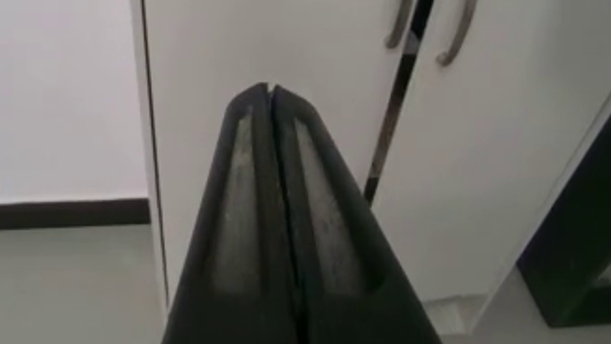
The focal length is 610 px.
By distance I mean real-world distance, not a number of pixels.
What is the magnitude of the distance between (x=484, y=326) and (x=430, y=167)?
1.750 ft

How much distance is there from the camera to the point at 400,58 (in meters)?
0.628

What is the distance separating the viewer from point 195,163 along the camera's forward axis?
0.670 metres

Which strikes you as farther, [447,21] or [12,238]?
[12,238]

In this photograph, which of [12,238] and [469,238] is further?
[12,238]

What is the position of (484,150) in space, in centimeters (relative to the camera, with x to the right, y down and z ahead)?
(21.2, -2.7, 77.2)

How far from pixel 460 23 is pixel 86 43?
1.804 ft

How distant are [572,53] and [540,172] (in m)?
0.198

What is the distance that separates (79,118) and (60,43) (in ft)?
0.510

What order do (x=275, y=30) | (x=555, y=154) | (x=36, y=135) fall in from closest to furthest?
(x=275, y=30)
(x=555, y=154)
(x=36, y=135)

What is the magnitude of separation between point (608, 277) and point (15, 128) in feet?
3.307

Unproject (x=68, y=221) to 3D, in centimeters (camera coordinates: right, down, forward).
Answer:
(-46.8, 9.8, 116.6)

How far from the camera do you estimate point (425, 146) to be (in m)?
0.743

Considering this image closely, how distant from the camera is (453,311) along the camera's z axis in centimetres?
116.9

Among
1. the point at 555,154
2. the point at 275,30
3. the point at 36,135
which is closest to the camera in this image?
the point at 275,30

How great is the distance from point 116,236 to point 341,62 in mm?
735

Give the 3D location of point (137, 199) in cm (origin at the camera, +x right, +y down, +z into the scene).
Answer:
(-32.1, 5.2, 114.2)

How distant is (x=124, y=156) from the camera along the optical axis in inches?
42.09

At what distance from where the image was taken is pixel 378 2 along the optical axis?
56.8 cm

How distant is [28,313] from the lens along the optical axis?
106.2 centimetres

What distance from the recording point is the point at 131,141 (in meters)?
1.038

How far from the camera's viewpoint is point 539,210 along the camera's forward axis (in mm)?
892

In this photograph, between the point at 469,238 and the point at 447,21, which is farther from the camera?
the point at 469,238
